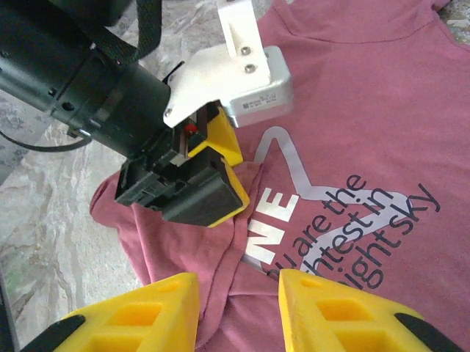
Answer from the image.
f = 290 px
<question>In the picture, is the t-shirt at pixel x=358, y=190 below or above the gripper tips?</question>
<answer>above</answer>
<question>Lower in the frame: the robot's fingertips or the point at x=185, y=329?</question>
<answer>the point at x=185, y=329</answer>
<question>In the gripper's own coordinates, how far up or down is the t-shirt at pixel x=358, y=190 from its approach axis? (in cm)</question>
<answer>2.7 down</answer>
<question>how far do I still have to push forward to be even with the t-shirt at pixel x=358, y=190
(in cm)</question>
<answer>11.7</answer>
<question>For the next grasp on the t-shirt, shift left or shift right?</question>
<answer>right</answer>
